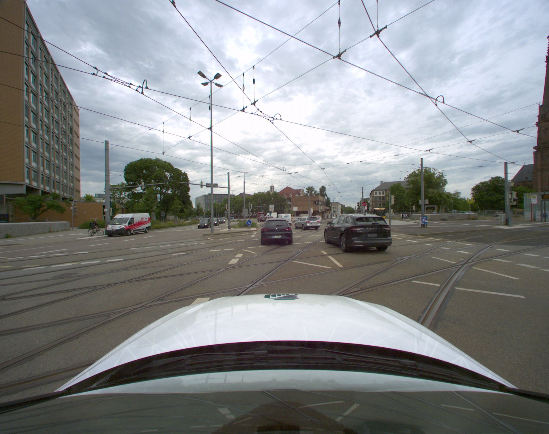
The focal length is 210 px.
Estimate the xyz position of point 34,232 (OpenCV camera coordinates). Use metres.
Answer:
(-27.67, 1.89, 23.32)

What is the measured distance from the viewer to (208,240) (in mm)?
13732

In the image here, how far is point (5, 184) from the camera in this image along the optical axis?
32840 mm

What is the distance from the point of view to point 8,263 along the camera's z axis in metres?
7.49

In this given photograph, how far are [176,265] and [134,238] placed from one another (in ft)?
49.3

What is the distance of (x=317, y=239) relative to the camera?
13.1 metres

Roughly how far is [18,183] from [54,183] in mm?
17938

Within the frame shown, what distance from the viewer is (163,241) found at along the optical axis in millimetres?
13592

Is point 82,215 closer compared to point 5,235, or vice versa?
point 5,235

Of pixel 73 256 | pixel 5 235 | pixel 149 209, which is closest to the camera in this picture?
pixel 73 256

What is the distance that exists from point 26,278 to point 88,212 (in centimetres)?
4829

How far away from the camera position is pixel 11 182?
108ft

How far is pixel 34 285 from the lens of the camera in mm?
4916

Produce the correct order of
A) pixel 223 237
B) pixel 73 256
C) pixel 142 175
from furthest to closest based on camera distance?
pixel 142 175 > pixel 223 237 > pixel 73 256

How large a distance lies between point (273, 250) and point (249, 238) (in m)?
5.38

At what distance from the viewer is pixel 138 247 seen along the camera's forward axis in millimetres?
10891

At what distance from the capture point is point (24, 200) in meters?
32.6

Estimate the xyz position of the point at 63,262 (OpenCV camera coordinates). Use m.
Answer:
(-7.99, 1.69, 7.65)

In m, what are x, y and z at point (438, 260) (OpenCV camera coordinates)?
(5.17, 1.42, 6.64)

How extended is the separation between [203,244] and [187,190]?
5556 centimetres

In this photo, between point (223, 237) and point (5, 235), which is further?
point (5, 235)

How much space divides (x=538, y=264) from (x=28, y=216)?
60.2m

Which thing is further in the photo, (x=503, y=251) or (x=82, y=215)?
(x=82, y=215)
